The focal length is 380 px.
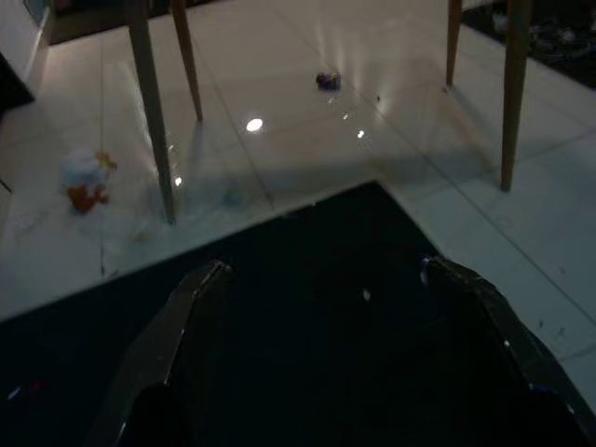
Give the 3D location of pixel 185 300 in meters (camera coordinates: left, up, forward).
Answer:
(0.026, -0.017, 0.084)

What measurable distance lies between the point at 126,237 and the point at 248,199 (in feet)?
1.253

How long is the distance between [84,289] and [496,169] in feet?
4.040

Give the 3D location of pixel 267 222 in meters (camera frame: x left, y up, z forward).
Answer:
(0.098, 0.000, 1.105)

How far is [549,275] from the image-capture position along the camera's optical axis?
917mm

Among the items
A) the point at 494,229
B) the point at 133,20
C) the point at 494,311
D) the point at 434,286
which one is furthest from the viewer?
the point at 494,229

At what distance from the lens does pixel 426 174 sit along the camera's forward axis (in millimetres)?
1159

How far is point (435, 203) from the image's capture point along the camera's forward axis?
1084 mm

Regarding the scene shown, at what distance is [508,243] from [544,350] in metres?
1.023

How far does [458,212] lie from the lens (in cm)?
105.4

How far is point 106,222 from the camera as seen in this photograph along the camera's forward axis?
1.204m

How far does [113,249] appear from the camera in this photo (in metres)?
1.126

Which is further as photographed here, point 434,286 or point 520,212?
point 520,212

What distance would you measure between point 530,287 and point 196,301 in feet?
3.296

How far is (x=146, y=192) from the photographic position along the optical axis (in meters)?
1.267

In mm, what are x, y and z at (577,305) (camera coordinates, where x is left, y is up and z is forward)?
(-626, -190, 866)

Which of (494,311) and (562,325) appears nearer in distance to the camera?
(494,311)

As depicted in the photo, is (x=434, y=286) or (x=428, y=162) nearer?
(x=434, y=286)

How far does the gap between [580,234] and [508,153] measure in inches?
10.65

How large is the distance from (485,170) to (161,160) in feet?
3.048

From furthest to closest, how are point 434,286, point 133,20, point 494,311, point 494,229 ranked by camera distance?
1. point 494,229
2. point 133,20
3. point 434,286
4. point 494,311

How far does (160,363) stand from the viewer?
0.068 meters

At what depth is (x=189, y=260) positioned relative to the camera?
1.057 meters
